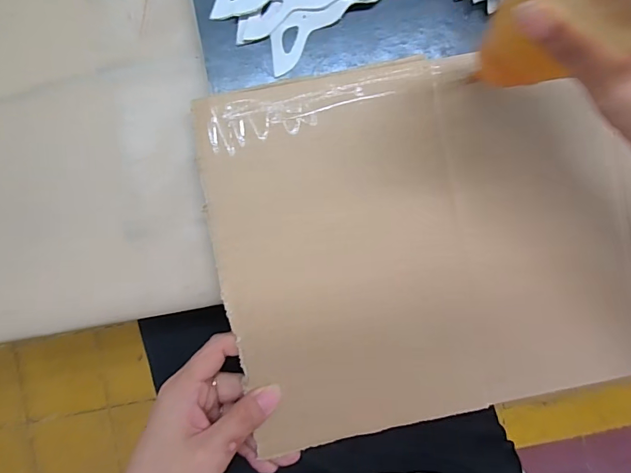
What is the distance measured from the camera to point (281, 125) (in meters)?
0.27

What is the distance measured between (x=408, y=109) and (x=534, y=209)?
0.11 metres

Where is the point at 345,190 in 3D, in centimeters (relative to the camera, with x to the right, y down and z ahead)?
(2.0, -3.3, 28.5)

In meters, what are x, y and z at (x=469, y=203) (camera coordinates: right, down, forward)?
(0.106, -0.024, 0.295)

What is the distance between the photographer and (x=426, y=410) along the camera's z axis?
0.30 metres

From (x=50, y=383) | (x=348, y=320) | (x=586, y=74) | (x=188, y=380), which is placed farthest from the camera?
(x=50, y=383)

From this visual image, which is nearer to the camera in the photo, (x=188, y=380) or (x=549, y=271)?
(x=188, y=380)

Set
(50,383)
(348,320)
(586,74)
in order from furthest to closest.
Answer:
(50,383), (348,320), (586,74)

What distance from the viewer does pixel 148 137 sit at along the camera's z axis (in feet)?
0.94

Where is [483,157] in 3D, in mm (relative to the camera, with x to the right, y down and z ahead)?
(116, -56, 293)

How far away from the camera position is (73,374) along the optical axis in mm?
1003

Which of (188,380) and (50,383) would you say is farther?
(50,383)

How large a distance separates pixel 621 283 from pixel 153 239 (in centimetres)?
33.0

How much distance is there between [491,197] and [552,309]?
0.09 m

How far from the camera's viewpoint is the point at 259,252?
279mm

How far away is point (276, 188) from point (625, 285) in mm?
252

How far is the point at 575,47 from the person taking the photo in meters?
0.17

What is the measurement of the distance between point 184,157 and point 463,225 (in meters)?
0.20

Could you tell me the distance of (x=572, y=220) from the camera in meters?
0.30

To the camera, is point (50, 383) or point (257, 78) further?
point (50, 383)

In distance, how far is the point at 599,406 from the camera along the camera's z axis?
116.5 centimetres

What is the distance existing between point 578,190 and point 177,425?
306 mm

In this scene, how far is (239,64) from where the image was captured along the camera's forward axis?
26.8cm
